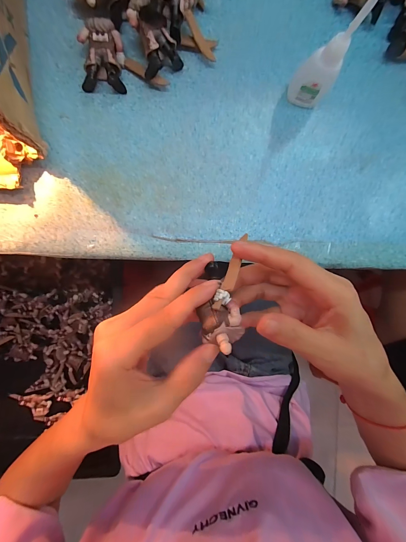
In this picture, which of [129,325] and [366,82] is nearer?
[129,325]

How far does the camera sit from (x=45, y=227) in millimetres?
235

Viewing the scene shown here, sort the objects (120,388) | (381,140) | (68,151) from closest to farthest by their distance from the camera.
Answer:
(120,388)
(68,151)
(381,140)

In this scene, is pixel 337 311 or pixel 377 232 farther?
pixel 377 232

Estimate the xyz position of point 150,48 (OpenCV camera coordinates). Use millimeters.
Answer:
(-45, -190, 215)

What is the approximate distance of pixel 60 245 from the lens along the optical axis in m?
0.24

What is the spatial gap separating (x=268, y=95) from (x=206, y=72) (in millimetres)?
65

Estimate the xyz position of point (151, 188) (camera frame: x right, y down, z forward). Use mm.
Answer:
(-50, -80, 245)

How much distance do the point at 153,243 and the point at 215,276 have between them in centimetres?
9.0

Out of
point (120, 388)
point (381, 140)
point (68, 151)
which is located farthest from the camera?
point (381, 140)

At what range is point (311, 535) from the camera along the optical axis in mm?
198

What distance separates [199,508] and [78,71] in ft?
1.36

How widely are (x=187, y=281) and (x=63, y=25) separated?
268mm

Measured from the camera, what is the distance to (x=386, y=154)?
258mm

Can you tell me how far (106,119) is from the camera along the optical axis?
239mm

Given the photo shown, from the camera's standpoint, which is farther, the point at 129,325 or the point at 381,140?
the point at 381,140

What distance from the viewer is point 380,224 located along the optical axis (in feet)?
0.86

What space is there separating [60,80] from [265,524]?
416 mm

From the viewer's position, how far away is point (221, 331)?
15.8 centimetres

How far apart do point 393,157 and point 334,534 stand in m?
0.35

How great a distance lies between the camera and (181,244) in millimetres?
250

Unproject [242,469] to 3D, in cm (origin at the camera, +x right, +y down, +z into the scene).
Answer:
(4.2, 20.9, 26.6)

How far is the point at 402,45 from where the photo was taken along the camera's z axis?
24.4cm
